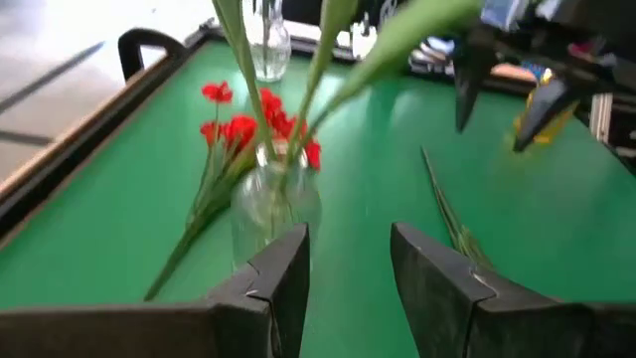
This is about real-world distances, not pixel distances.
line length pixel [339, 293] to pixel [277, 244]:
20.2 centimeters
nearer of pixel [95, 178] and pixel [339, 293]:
Pixel [339, 293]
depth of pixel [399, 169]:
40.9 centimeters
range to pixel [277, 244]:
8.5 centimeters
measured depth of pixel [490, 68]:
27.8 centimeters
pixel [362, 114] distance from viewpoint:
49.9 centimeters
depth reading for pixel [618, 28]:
22.0 centimeters
